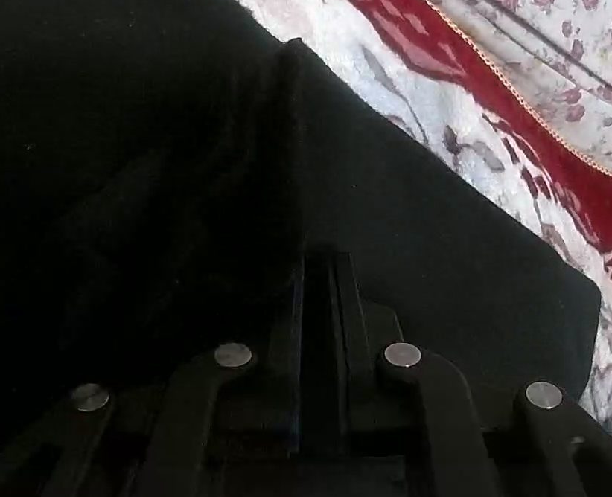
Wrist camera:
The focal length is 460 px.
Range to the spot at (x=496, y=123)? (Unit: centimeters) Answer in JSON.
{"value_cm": 33}
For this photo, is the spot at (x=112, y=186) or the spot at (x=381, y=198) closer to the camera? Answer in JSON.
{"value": "spot at (x=112, y=186)"}
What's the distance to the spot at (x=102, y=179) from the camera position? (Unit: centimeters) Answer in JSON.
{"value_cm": 10}
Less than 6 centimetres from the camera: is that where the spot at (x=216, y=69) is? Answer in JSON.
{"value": false}
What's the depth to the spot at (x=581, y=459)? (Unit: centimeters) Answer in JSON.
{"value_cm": 6}
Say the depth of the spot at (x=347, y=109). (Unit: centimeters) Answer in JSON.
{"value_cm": 14}
